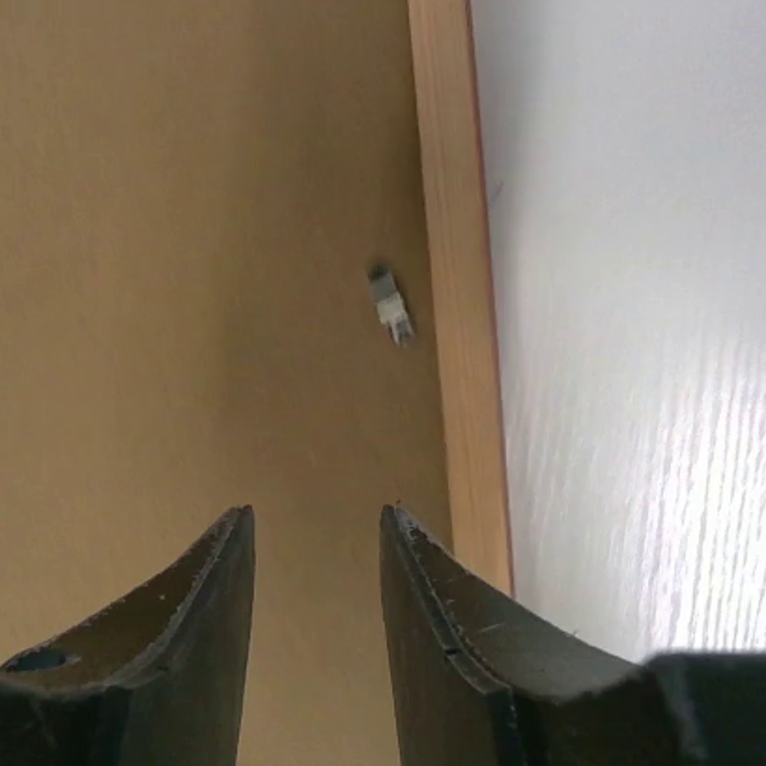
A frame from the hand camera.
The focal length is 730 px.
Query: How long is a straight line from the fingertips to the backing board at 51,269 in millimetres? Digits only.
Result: 155
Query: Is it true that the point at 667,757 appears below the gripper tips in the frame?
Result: yes
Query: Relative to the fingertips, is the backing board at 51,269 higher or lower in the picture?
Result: higher
